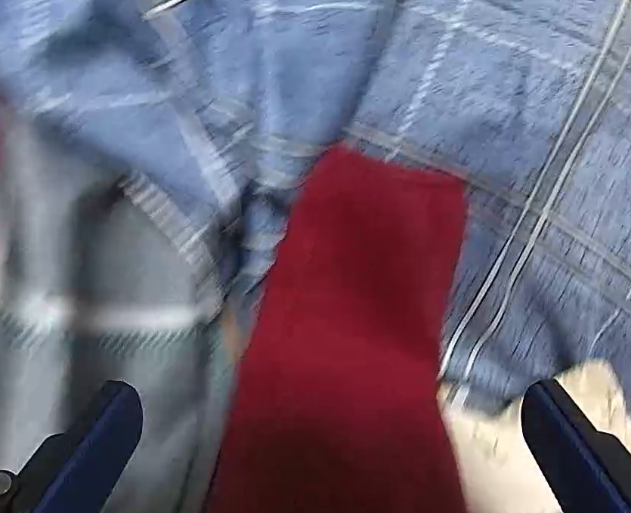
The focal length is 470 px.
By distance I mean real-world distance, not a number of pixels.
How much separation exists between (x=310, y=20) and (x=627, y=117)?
0.605 ft

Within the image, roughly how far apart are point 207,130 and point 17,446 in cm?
15.3

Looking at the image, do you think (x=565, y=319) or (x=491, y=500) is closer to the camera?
(x=491, y=500)

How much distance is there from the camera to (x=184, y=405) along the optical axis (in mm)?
200

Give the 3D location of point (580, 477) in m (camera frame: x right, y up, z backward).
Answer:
(0.053, -0.045, -0.075)

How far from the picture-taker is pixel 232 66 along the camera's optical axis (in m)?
0.213

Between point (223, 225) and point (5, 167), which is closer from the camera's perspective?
point (5, 167)

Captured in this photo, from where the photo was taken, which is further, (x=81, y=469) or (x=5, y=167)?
(x=5, y=167)

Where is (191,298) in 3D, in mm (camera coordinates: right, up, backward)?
(-57, -19, -210)

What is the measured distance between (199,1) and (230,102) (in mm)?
56

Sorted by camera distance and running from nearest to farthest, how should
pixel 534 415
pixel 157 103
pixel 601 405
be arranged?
pixel 534 415
pixel 157 103
pixel 601 405

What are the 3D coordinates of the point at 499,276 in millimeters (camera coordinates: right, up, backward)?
(107, -12, -257)

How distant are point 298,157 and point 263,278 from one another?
0.209 ft

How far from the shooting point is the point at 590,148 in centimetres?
22.1

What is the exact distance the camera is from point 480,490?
21.0 centimetres

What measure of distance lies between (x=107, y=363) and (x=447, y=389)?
0.188 meters

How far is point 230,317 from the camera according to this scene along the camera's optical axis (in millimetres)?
222

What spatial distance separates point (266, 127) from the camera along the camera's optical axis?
0.729 feet

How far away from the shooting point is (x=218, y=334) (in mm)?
217

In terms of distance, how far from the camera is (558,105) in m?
0.219

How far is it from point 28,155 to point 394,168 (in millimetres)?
175

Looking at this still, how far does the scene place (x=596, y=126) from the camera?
217 millimetres

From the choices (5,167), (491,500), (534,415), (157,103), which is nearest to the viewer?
(534,415)
